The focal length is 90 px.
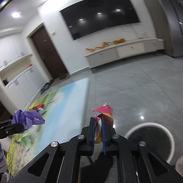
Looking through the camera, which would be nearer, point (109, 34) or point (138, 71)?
point (138, 71)

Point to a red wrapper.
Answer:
(104, 112)

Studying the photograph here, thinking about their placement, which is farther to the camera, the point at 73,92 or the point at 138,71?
the point at 138,71

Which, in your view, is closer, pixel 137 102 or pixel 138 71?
pixel 137 102

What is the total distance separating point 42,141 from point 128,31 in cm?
222.1

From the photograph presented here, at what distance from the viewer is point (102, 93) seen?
1133mm

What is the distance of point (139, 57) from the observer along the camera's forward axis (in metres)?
1.672

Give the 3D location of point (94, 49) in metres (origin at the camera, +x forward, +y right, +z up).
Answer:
(1.698, 0.051, 0.913)

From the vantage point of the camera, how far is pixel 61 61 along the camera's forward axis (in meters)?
2.606

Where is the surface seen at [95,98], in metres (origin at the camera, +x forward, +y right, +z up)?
(1.109, 0.055, -0.086)

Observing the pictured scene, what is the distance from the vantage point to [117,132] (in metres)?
0.624

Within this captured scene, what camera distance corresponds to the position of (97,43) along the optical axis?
1.728 meters

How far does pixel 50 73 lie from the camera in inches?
113.98

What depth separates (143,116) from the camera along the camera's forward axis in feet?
2.074

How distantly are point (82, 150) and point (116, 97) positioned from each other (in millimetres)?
948

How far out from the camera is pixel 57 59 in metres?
2.584

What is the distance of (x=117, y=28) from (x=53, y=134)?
208.6cm

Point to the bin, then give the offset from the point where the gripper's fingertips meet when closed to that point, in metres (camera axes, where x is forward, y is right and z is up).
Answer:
[149, 139], offset (0.223, 0.313, -0.219)

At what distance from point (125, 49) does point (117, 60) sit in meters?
0.425
